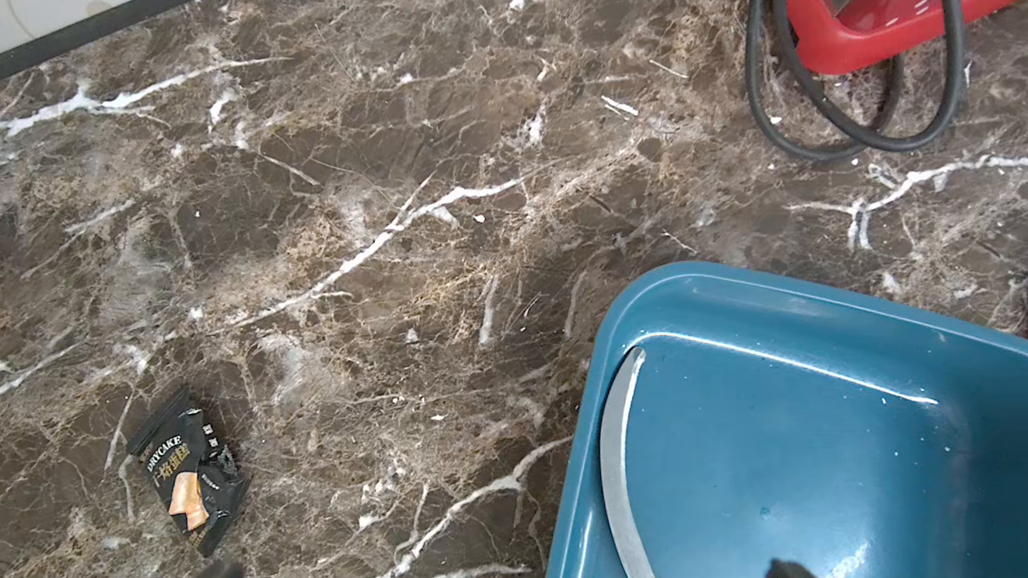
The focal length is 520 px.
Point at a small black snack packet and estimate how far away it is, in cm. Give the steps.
Pixel: (187, 460)
Opposite edges: (153, 414), (229, 526)
Apparent size = sqrt((229 - 153)^2 + (526 - 414)^2) = 135 px
Real size ≈ 7.8 cm
Depth = focal length * real size / apparent size = 520 * 7.8 / 135 = 30.0 cm
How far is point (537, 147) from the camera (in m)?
0.347
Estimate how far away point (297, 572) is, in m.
0.305
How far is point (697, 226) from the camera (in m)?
0.335
